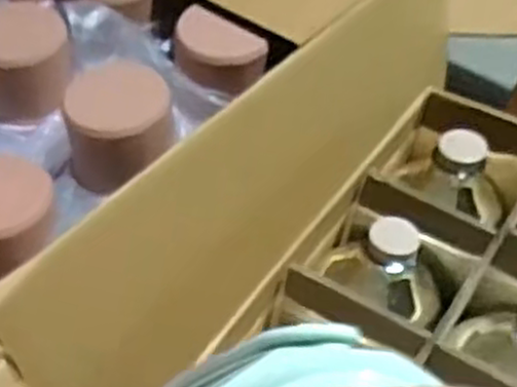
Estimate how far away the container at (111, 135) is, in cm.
77.3
